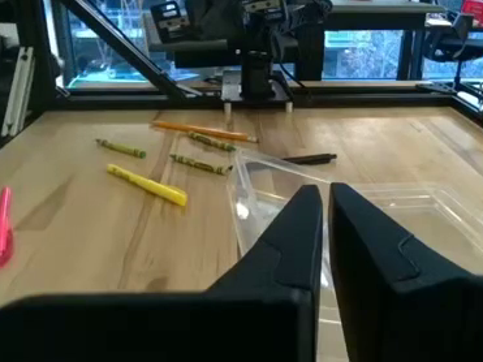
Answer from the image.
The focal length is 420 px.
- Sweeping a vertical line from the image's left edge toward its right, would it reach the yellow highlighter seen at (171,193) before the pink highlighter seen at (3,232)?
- No
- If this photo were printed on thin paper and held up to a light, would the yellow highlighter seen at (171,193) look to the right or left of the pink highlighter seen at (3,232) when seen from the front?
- Right
